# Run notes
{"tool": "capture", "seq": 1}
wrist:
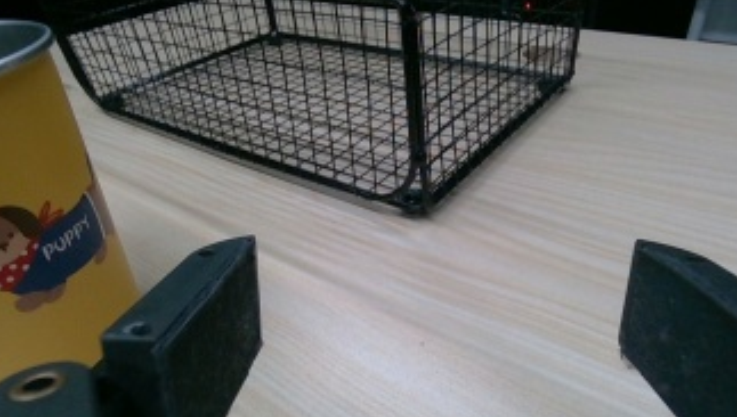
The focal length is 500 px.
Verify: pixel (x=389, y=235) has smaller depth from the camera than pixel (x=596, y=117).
Yes
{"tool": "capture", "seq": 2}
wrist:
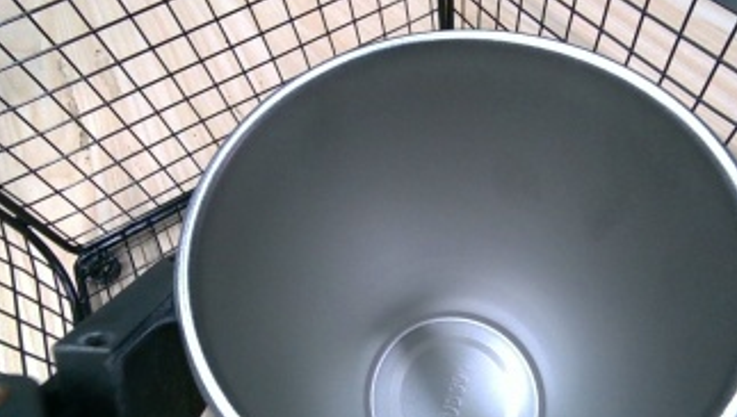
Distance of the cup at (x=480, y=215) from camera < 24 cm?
Yes
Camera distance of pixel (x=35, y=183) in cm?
Approx. 26.6 cm
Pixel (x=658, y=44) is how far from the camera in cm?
Approx. 26.4 cm
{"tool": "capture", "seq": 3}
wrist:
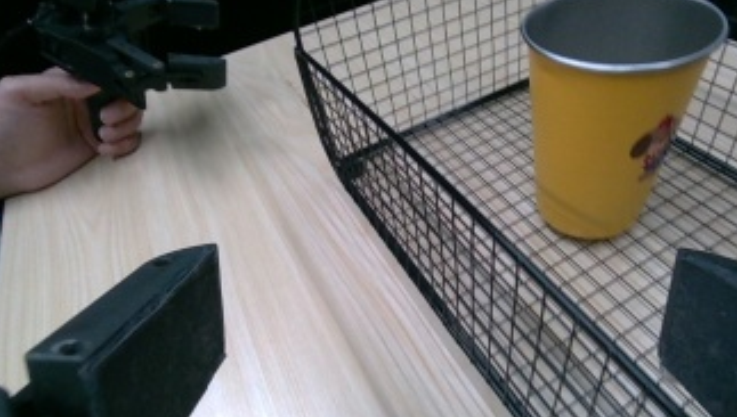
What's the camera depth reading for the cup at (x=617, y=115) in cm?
Approx. 20.8 cm
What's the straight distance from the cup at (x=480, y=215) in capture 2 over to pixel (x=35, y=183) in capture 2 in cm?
Approx. 25.1 cm
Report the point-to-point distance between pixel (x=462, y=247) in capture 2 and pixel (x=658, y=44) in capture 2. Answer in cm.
Approx. 21.9 cm
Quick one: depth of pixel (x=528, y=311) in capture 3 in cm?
Approx. 25.6 cm
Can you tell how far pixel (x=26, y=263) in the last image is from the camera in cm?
Approx. 36.4 cm
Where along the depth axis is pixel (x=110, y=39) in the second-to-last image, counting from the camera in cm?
Approx. 33.0 cm
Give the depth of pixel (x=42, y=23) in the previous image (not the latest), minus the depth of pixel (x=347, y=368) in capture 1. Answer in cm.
17.5 cm
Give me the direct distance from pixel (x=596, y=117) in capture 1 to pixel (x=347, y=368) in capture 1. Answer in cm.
Approx. 24.4 cm
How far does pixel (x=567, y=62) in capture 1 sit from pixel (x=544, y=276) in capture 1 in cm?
Approx. 21.7 cm
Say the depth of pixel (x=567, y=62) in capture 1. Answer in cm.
Approx. 35.9 cm
